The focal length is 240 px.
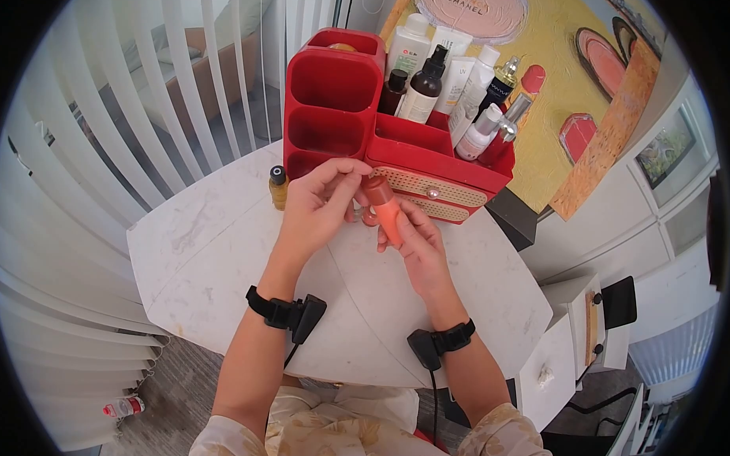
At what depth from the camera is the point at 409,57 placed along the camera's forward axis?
0.912ft

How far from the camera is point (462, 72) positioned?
0.892ft

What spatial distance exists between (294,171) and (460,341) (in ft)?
1.208

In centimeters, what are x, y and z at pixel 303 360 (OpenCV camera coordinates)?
(-9.1, 19.9, 31.5)

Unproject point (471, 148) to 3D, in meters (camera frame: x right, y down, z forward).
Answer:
(0.161, -0.118, 0.324)

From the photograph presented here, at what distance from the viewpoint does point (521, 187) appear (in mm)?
696

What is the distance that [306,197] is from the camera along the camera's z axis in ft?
0.852

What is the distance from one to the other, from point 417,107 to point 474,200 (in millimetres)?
172

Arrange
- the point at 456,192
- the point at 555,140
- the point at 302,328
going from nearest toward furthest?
the point at 302,328 < the point at 456,192 < the point at 555,140

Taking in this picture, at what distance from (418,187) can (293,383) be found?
49.4 cm

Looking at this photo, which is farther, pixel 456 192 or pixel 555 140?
pixel 555 140

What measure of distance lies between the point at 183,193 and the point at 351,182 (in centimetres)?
35.2

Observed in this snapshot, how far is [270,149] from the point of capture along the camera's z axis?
45.0 cm

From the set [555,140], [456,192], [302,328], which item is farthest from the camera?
[555,140]

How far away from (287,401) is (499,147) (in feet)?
2.074

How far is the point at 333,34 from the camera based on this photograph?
0.271 metres

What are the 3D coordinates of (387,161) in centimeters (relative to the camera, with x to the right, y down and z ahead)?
(3.0, -9.0, 31.7)

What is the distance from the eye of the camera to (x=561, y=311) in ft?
2.410

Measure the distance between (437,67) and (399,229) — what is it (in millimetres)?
212

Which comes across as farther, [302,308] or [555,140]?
[555,140]

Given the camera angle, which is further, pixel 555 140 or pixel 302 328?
pixel 555 140

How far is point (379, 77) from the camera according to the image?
0.260 meters

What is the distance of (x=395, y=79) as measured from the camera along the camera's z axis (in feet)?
0.880
